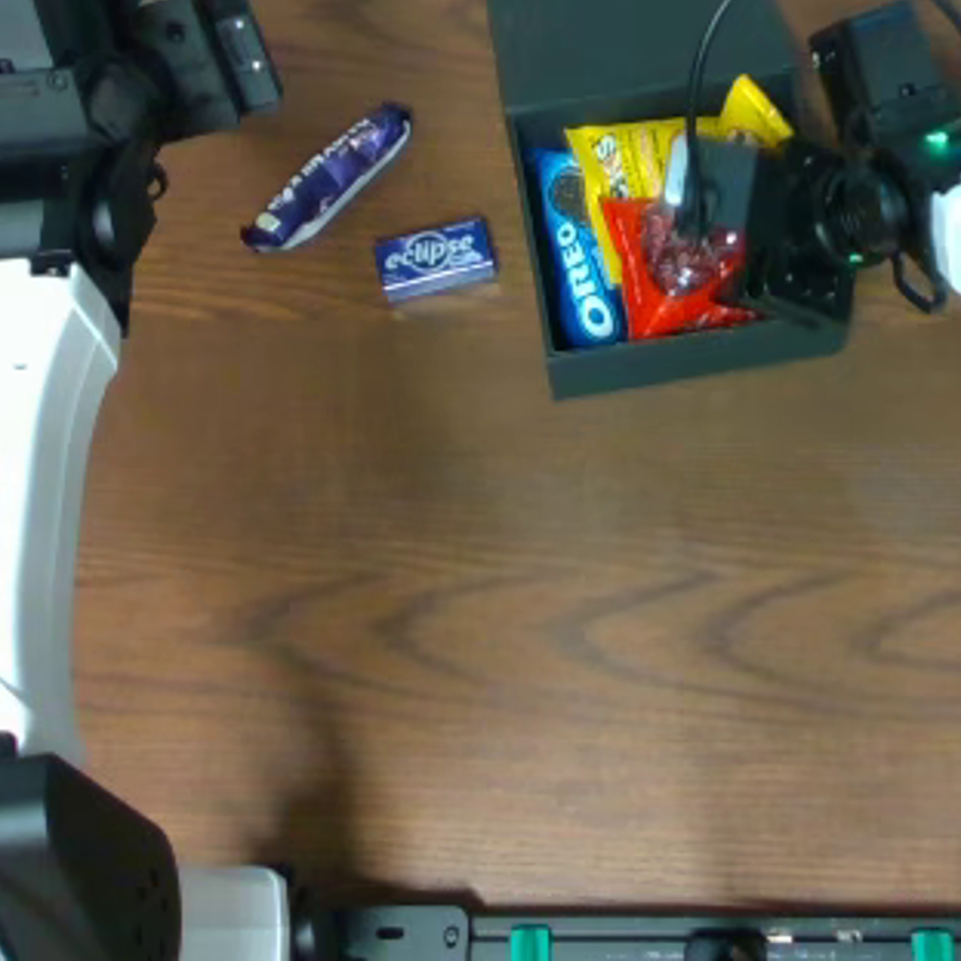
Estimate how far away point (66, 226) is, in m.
0.498
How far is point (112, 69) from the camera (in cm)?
60.6
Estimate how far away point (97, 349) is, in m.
0.507
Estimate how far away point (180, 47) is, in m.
0.654
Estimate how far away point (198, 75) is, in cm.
66.2
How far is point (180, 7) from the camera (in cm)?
64.4
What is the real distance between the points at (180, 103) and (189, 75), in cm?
1.5
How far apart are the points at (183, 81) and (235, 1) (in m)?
0.047
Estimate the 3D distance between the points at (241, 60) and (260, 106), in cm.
2.4
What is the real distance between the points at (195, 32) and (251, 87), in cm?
4.4
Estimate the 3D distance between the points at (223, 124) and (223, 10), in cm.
5.4
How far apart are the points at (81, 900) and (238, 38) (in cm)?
41.7
